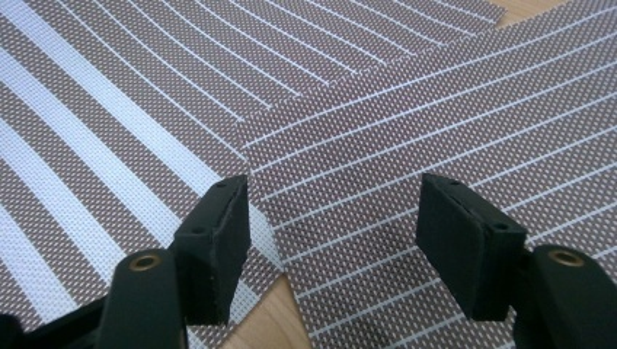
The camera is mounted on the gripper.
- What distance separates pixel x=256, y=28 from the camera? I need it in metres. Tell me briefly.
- Looking through the camera, pixel x=256, y=28 is about 0.164 m away.
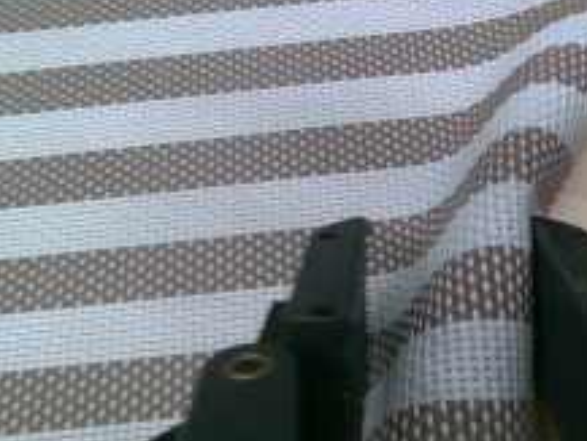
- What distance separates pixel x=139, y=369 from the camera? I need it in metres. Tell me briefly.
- Looking through the camera, pixel x=139, y=369 is about 0.106 m away.
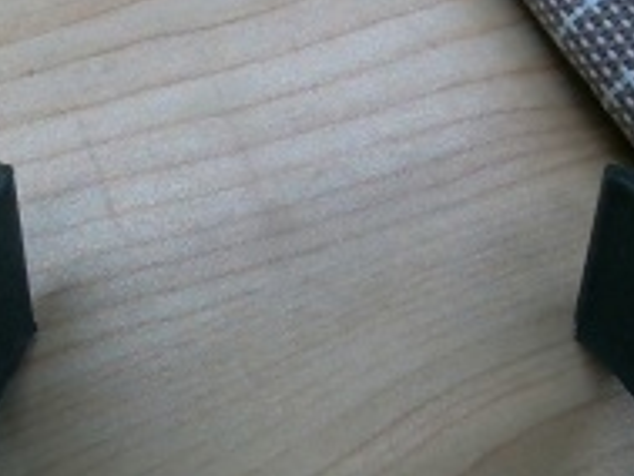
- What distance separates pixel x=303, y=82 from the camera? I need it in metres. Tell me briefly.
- Looking through the camera, pixel x=303, y=82 is about 0.120 m away.
